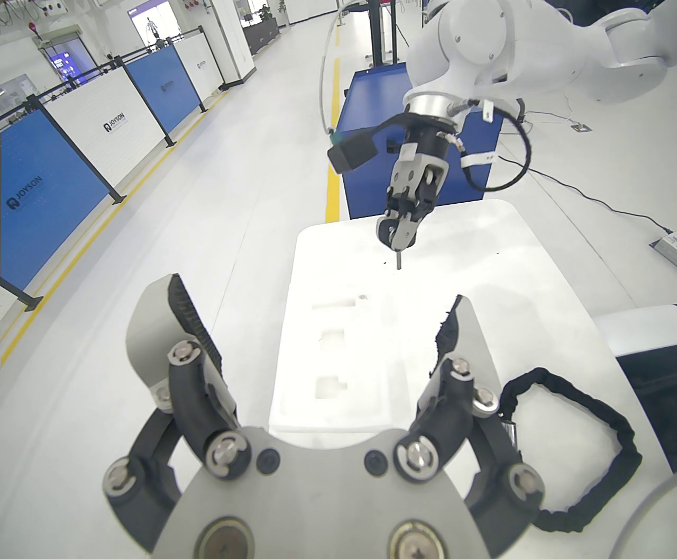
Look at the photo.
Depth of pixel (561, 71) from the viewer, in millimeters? about 260 mm
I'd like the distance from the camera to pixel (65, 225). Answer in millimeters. about 2379 mm
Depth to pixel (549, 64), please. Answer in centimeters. about 25.6 cm
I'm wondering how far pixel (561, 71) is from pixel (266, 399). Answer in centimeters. about 122.7 cm
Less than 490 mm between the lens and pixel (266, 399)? no
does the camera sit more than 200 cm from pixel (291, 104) yes
